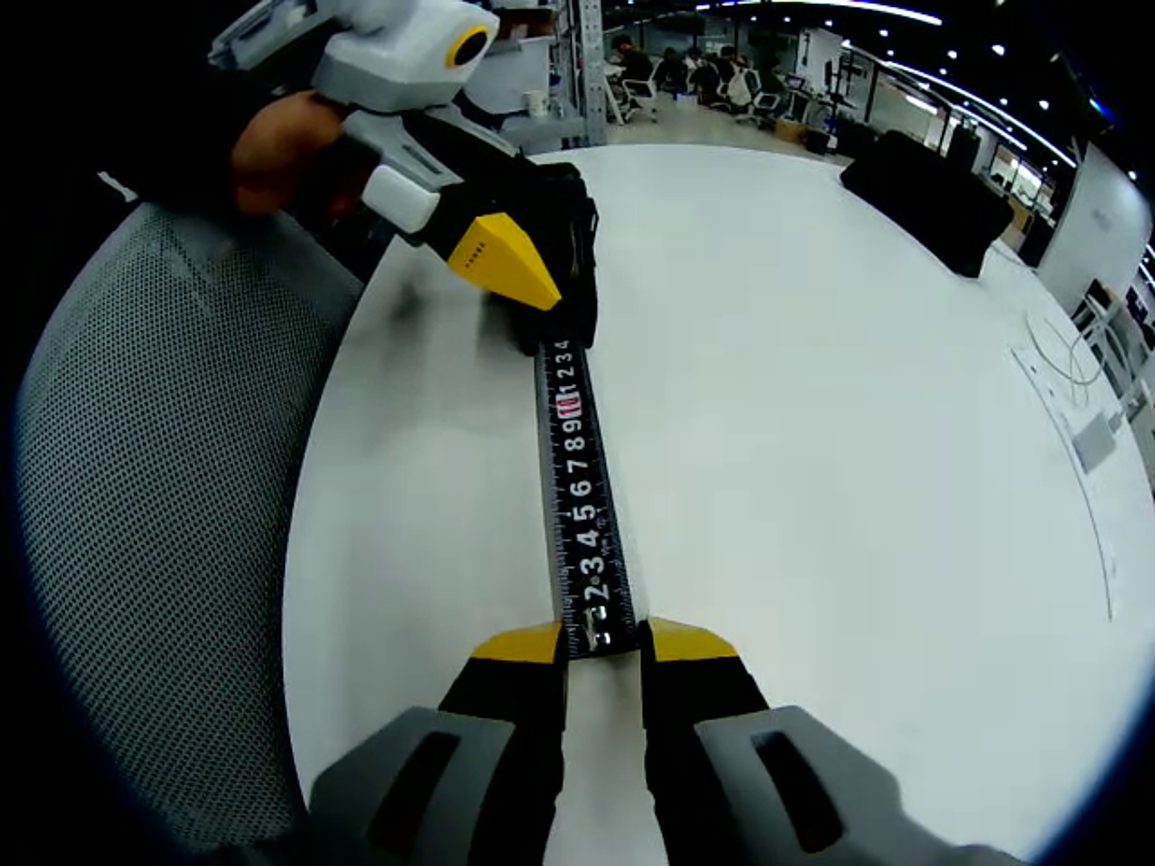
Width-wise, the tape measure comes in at 24 mm.
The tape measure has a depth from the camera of 125 mm.
